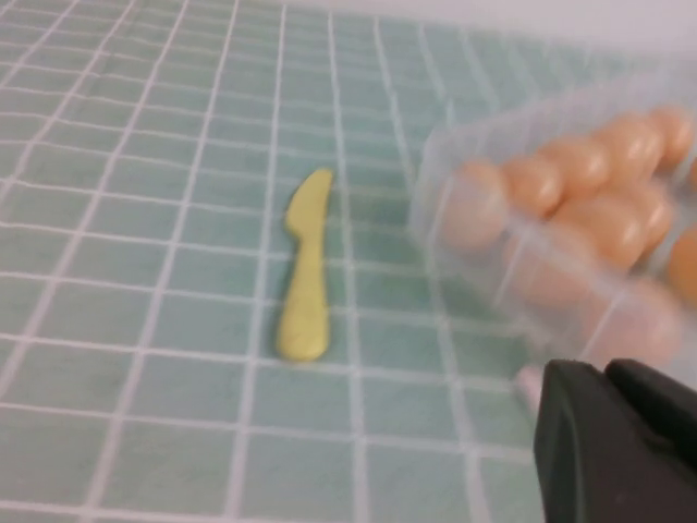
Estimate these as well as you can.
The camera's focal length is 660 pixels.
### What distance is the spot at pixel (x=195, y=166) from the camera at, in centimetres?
41.8

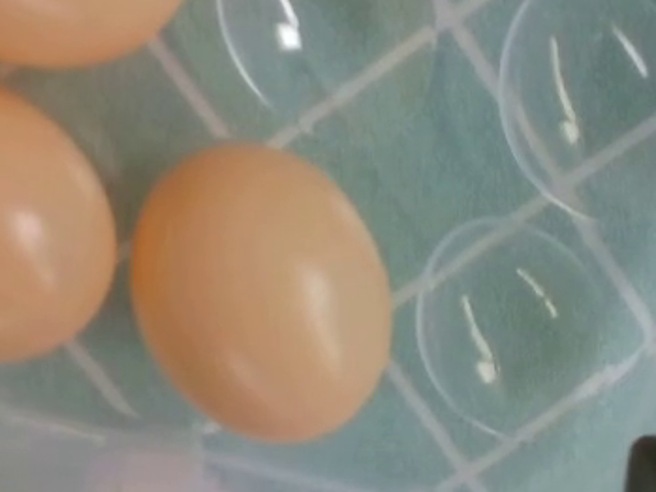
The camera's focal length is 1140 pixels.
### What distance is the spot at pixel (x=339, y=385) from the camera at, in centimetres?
18.7

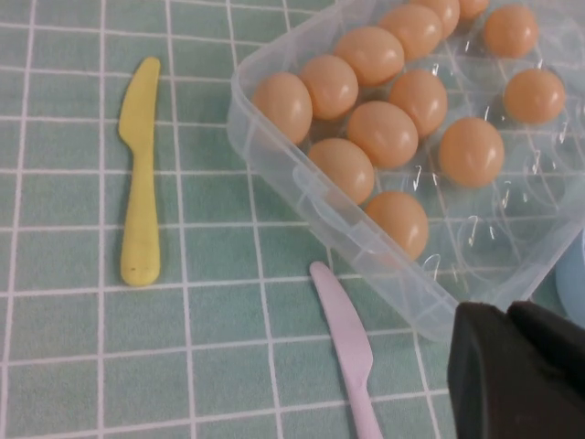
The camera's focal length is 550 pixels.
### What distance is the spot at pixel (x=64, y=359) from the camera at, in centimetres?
30.2

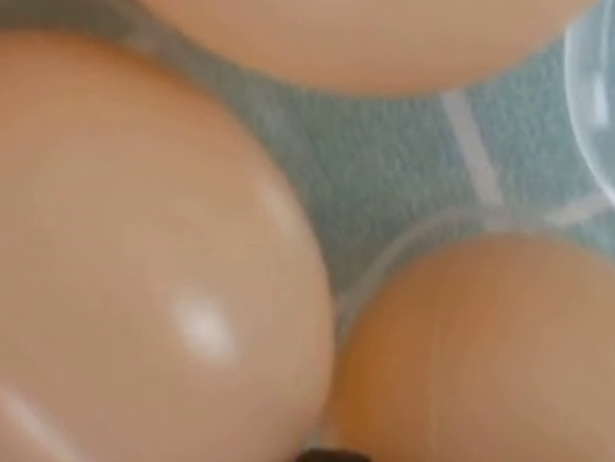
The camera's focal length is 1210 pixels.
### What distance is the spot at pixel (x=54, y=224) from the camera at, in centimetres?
10.6

